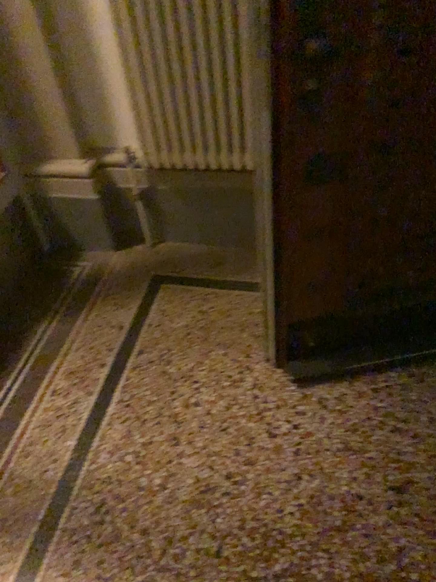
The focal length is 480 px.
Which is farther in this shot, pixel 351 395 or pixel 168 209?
pixel 168 209

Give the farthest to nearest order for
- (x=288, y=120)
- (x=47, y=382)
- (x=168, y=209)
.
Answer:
(x=168, y=209) > (x=47, y=382) > (x=288, y=120)

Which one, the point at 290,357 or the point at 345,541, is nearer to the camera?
the point at 345,541

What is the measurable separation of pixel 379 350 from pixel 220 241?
85 centimetres

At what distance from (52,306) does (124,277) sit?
1.05ft

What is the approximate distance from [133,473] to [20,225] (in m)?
1.19

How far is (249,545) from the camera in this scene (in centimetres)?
125

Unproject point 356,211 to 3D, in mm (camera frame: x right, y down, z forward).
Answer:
(347, -183, 1202)

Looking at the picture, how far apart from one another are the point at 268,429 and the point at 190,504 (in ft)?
1.05

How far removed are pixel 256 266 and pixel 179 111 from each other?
2.14 ft

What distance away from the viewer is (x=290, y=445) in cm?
145

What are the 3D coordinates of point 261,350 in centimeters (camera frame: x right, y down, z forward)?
(16, 23, 172)

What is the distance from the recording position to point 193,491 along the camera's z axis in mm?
1373

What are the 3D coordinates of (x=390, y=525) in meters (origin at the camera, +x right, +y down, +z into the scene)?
(0.46, 0.63, 1.27)

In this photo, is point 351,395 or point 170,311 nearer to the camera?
point 351,395

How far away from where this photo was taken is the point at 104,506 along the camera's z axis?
1.36m

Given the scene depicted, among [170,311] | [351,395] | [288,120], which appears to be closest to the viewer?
[288,120]

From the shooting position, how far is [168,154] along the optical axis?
6.02 ft

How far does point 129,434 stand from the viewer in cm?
152

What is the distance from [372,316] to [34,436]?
114 cm

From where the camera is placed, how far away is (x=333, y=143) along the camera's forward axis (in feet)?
3.46

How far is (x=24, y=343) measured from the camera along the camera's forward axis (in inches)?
72.4

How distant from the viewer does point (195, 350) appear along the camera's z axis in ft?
5.77
